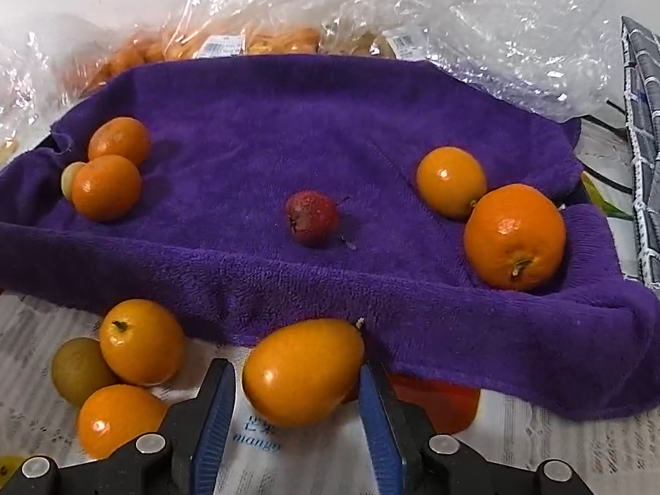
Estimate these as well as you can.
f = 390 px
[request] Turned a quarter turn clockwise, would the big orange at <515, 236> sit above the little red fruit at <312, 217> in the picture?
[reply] no
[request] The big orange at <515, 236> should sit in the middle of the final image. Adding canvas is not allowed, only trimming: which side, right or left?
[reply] left
